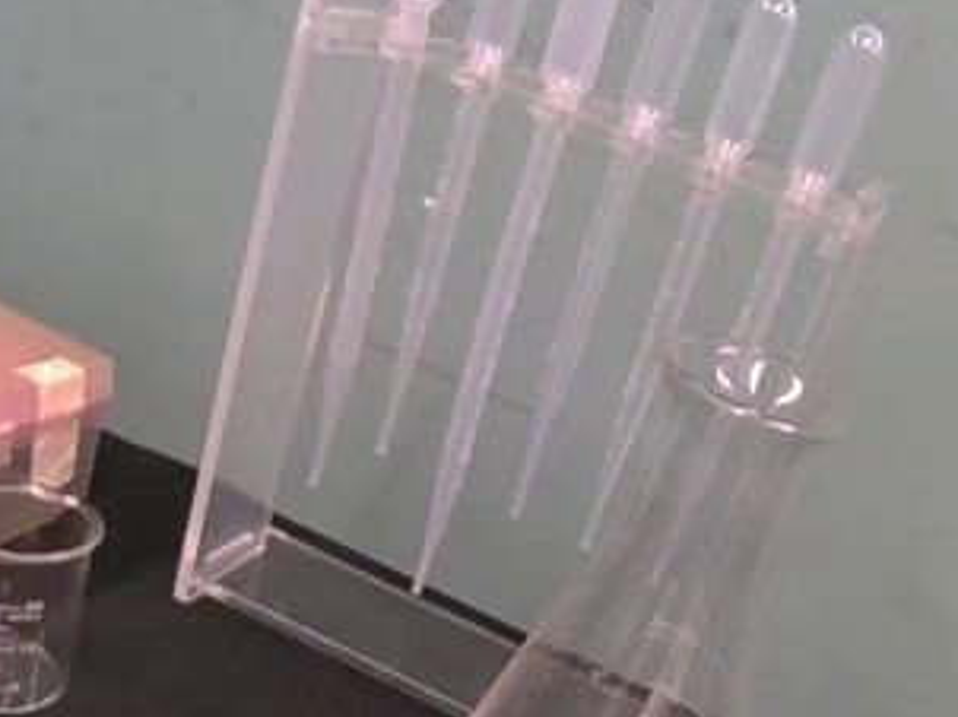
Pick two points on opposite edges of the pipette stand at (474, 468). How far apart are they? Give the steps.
Actual size ≈ 18.2 cm
Edges: (404, 685), (595, 97)
Size in pixels = sqrt((595 - 404)^2 + (685 - 97)^2) = 618 px
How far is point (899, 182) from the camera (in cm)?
59.2
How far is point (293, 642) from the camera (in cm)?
39.0
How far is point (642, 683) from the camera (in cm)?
30.5
